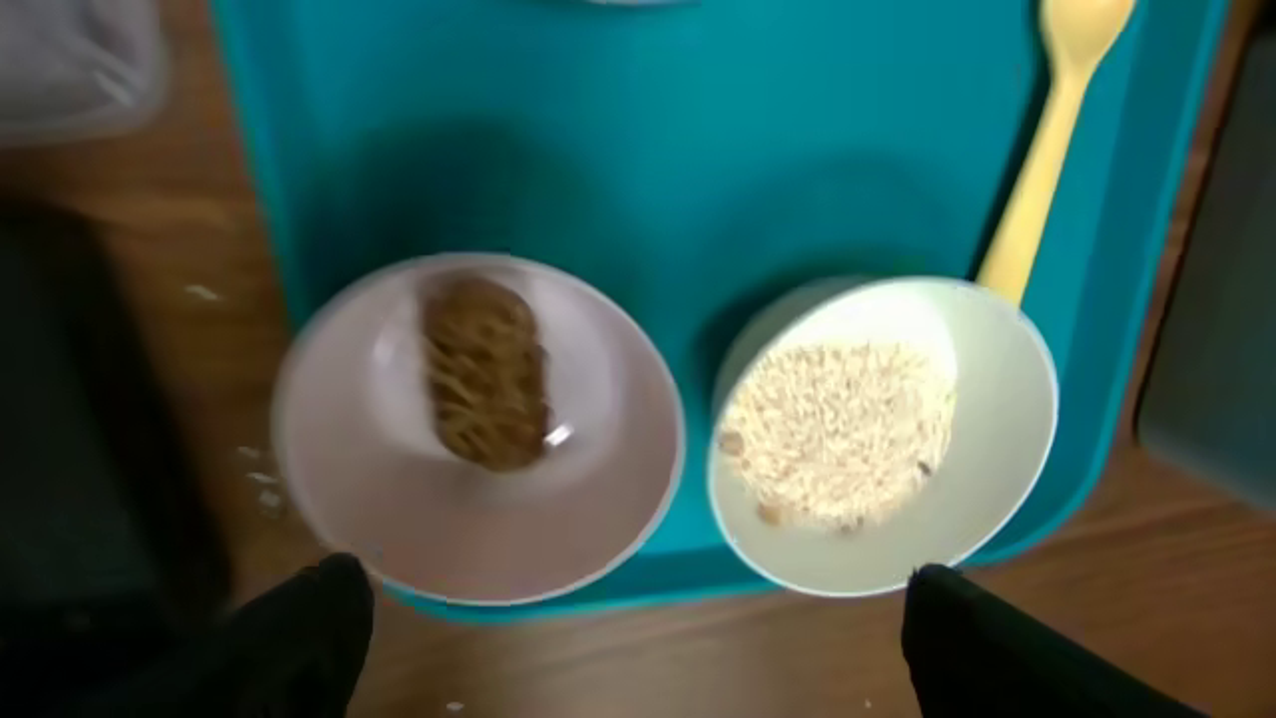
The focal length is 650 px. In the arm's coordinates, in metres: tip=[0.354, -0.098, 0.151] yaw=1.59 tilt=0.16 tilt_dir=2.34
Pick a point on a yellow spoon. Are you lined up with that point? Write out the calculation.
Yellow spoon: at (1079, 38)
Spot straight below the gripper: (594, 333)
Error right in the picture ≈ 0.157 m
Error up in the picture ≈ 0.092 m
Picture right, in the arm's axes = (cos(yaw), sin(yaw)) = (cos(1.59), sin(1.59)) = (-0.019, 1.000)
Picture up, in the arm's axes = (-sin(yaw), cos(yaw)) = (-1.000, -0.019)
Move = error right × picture right + error up × picture up = 0.157 × (-0.019, 1.000) + 0.092 × (-1.000, -0.019) = (-0.095, 0.155) m
Goal = tip + move = (0.354, -0.098) + (-0.095, 0.155) = (0.259, 0.057) m
Distance to move = √((-0.095)² + 0.155²) = 0.182 m
Lined up (within 0.02 m)? 0.182 ≥ 0.02, so no
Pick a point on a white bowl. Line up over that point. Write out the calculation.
White bowl: at (932, 312)
Spot straight below the gripper: (594, 333)
Error right in the picture ≈ 0.116 m
Error up in the picture ≈ 0.005 m
Picture right, in the arm's axes = (cos(yaw), sin(yaw)) = (cos(1.59), sin(1.59)) = (-0.019, 1.000)
Picture up, in the arm's axes = (-sin(yaw), cos(yaw)) = (-1.000, -0.019)
Move = error right × picture right + error up × picture up = 0.116 × (-0.019, 1.000) + 0.005 × (-1.000, -0.019) = (-0.007, 0.116) m
Goal = tip + move = (0.354, -0.098) + (-0.007, 0.116) = (0.347, 0.018) m
Distance to move = √((-0.007)² + 0.116²) = 0.116 m
Lined up to begin with (within 0.02 m)? 0.116 ≥ 0.02, so no
